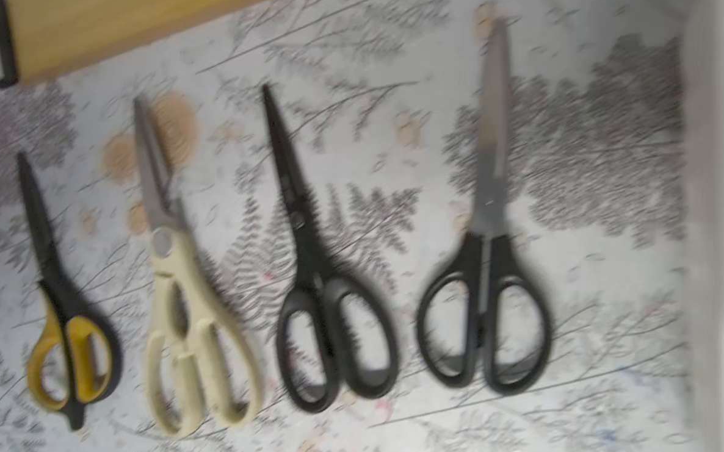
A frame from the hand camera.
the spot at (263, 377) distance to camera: 252 mm.
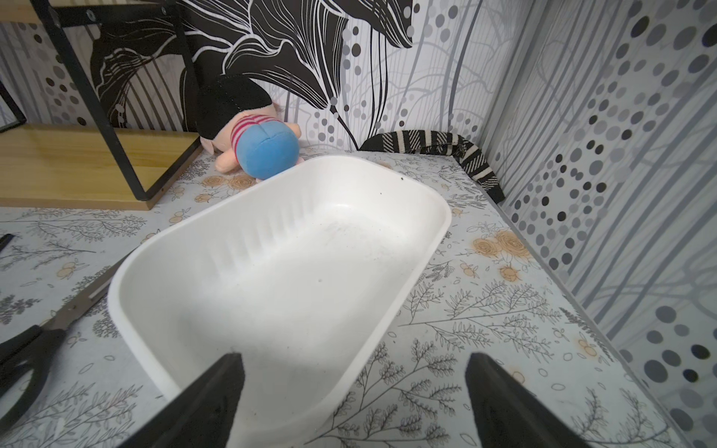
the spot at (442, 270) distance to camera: 267 mm.
